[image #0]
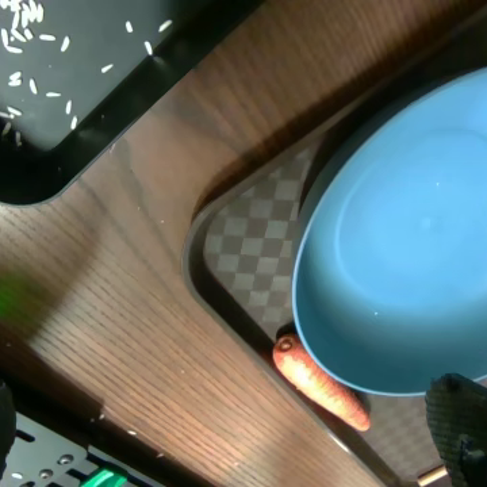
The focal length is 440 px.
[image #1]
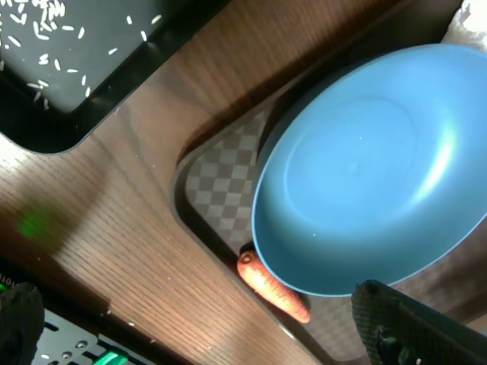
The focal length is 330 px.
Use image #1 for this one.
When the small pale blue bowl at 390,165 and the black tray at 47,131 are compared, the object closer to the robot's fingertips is the black tray.
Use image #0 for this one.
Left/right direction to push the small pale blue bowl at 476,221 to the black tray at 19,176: left.
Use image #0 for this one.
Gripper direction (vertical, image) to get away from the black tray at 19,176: down.
